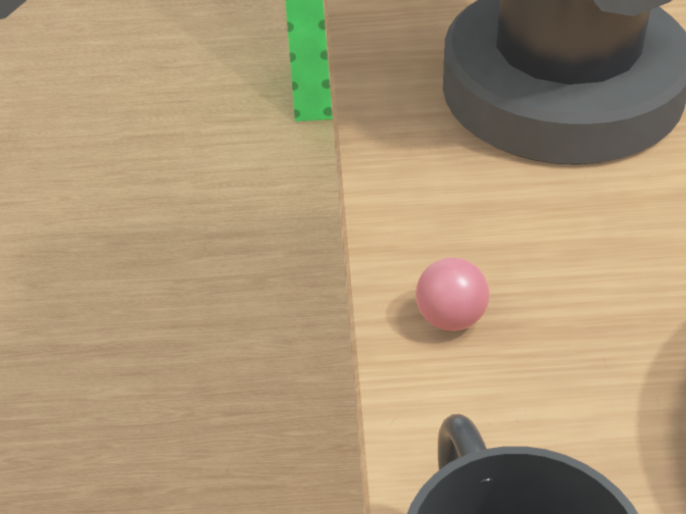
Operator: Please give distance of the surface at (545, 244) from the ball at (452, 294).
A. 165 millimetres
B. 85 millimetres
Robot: B
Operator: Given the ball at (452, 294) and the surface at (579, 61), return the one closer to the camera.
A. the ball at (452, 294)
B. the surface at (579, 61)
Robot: A
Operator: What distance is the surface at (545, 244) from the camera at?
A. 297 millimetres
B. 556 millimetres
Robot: B
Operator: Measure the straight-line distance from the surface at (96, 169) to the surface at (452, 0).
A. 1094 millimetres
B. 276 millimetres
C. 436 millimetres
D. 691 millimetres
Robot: A
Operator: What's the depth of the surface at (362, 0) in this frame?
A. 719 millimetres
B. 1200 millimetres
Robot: A
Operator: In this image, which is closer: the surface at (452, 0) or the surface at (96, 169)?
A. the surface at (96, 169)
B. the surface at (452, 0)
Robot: B
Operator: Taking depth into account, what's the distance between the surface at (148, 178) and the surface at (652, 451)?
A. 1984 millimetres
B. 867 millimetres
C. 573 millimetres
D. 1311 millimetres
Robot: D
